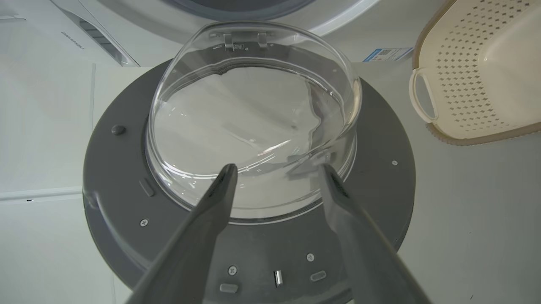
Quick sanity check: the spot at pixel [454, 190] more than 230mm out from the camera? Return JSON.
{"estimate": true}
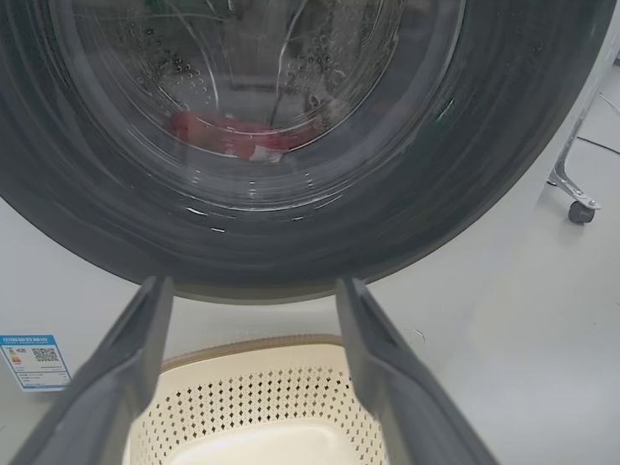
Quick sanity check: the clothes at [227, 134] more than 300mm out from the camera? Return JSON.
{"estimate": true}
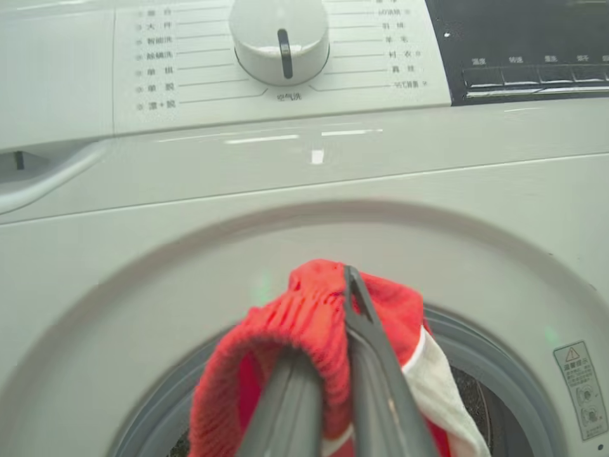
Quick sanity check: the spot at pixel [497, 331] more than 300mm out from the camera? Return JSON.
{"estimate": false}
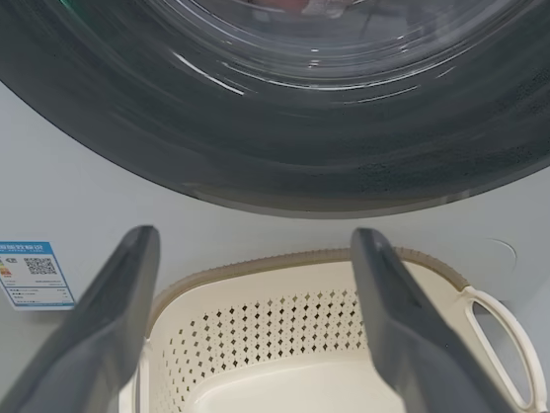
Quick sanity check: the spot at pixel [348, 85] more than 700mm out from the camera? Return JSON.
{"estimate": false}
